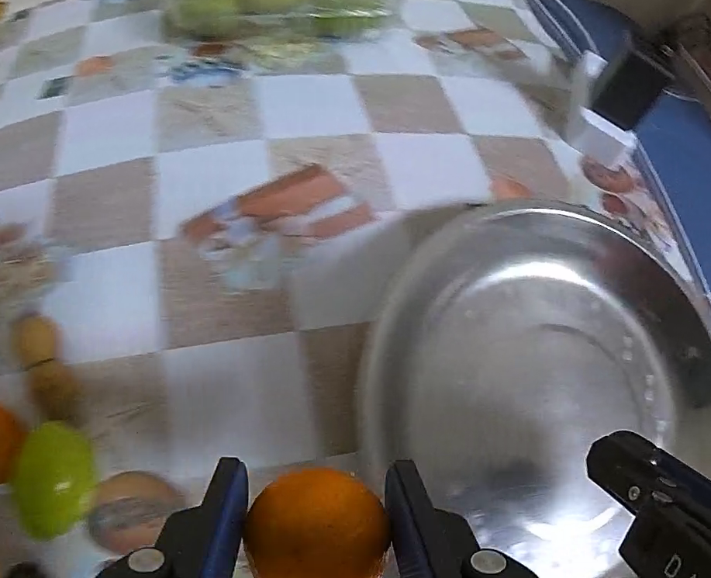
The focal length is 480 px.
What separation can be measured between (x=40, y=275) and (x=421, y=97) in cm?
26.9

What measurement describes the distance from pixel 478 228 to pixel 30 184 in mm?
264

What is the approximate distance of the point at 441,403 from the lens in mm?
222

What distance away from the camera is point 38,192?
24.1 centimetres

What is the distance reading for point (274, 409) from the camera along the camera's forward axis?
21.1 cm

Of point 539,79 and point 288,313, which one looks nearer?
point 288,313

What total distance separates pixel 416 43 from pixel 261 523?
36.2 cm

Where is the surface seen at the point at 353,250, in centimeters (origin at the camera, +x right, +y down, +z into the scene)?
(-0.1, -2.0, 25.3)

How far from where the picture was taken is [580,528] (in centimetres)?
20.7

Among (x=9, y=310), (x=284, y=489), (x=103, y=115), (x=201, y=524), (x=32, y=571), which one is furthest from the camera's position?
(x=103, y=115)

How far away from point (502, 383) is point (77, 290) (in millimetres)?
226

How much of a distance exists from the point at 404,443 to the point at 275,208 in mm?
141

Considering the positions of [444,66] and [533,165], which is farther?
[444,66]

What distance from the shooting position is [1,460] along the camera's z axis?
0.509 ft

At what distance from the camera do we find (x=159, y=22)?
326 mm

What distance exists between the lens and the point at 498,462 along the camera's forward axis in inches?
8.47

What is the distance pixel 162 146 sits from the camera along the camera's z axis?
0.870 feet

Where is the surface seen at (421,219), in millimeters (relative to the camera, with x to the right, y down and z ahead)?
(38, -39, 268)

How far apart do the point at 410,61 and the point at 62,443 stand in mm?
335

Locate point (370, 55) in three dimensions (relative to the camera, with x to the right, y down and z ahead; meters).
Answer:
(0.014, -0.177, 0.330)

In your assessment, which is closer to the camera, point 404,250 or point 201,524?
point 201,524

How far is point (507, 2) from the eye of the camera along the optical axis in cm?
41.2

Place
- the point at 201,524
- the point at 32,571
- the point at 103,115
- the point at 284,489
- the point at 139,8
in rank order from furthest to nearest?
the point at 139,8, the point at 103,115, the point at 32,571, the point at 284,489, the point at 201,524
